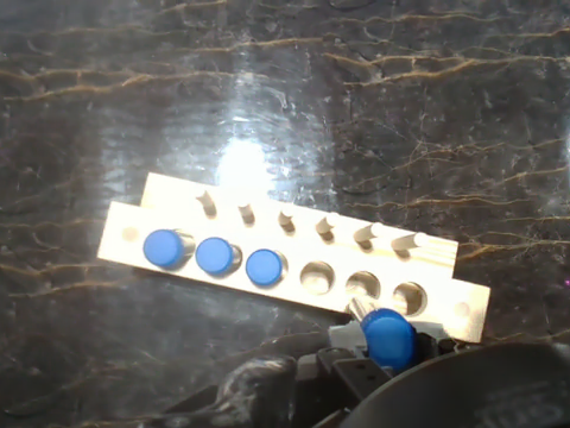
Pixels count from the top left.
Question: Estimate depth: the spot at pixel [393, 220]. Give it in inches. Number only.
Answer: 15.8

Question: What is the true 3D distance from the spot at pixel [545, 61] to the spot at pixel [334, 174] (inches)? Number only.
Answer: 7.3

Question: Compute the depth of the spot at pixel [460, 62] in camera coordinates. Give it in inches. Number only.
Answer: 16.3

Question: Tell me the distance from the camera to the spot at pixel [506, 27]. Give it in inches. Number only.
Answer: 16.4

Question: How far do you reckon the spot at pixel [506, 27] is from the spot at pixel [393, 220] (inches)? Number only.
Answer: 6.8

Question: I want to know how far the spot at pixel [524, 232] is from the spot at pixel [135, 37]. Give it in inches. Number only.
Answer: 12.9

